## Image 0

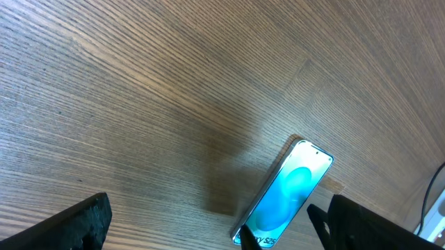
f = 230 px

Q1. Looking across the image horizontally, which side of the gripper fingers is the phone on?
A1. right

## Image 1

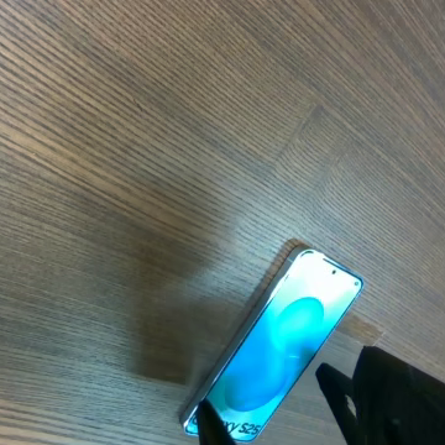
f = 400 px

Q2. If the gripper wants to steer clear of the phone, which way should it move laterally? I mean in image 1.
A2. left

